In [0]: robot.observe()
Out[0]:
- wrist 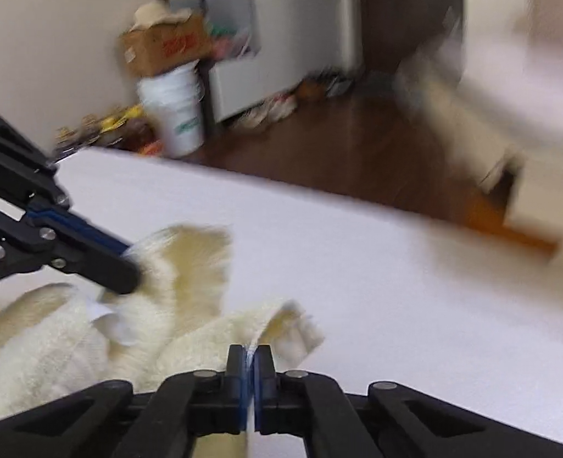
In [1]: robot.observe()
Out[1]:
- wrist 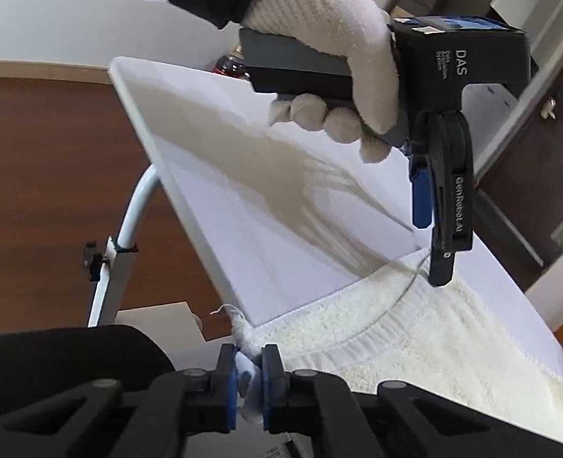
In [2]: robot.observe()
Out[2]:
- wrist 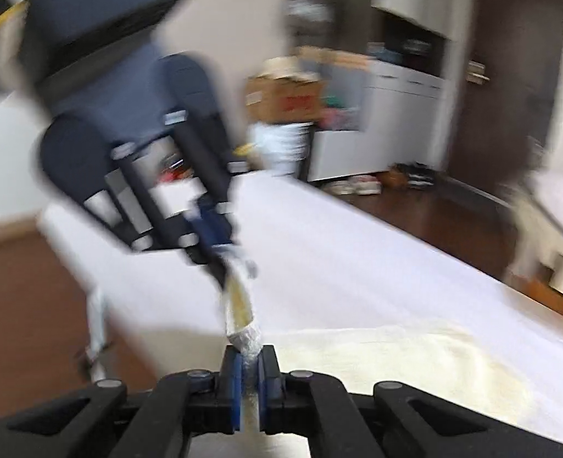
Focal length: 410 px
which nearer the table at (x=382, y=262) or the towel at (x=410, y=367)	The towel.
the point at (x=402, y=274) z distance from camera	0.4 m.
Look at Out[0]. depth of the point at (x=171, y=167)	0.4 m.
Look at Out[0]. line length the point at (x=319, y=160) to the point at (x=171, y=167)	1.6 m.
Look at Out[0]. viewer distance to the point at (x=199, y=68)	2.0 m.
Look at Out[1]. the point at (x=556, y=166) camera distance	2.7 m.
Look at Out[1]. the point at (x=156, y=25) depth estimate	1.6 m.
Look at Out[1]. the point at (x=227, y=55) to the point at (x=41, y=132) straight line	0.9 m.
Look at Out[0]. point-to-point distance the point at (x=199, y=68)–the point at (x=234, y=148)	0.5 m.
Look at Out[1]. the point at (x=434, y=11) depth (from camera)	2.2 m.
